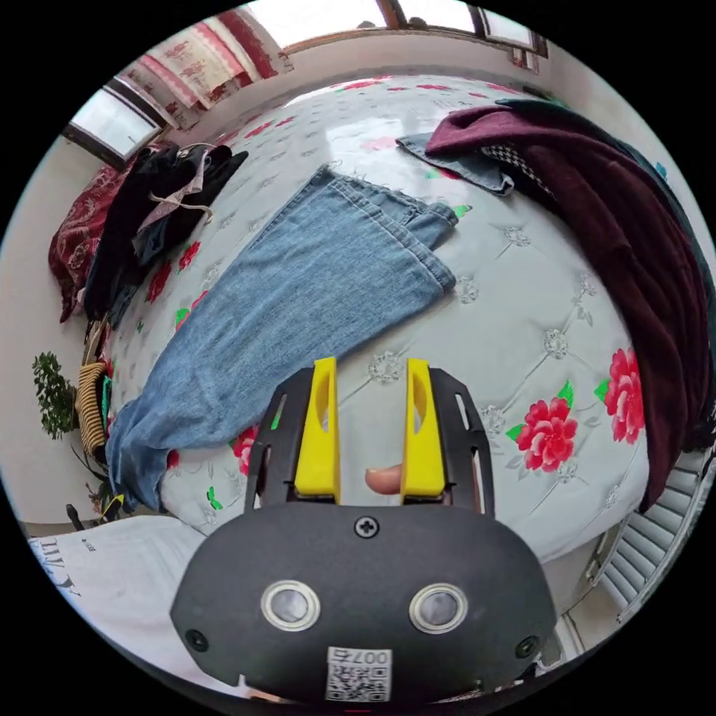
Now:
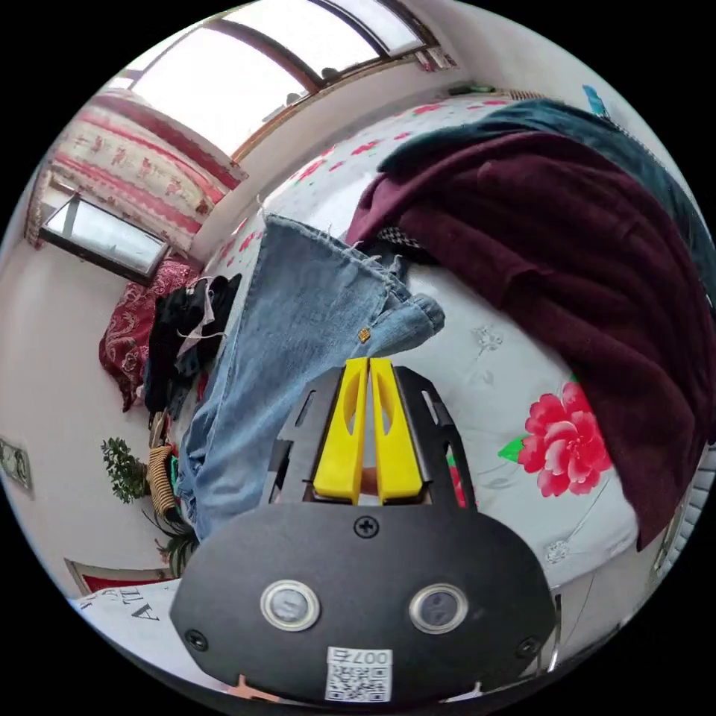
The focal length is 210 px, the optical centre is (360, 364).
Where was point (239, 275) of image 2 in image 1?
[245, 153]
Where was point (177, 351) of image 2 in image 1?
[141, 222]
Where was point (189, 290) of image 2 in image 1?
[183, 152]
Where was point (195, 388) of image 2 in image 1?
[147, 282]
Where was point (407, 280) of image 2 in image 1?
[511, 199]
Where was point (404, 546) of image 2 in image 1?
on the gripper
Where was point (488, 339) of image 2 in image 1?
[586, 285]
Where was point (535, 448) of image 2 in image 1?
[612, 392]
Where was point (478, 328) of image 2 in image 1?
[578, 271]
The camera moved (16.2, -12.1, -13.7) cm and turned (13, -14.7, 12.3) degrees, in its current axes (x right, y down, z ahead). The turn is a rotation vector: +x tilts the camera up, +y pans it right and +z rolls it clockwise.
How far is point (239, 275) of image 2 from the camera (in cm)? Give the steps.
Match in image 1: (245, 153)
Lens distortion: too large to triangulate
Depth ≈ 84.8 cm
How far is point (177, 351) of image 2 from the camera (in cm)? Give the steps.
Match in image 1: (141, 222)
Lens distortion: too large to triangulate
Depth ≈ 64.6 cm
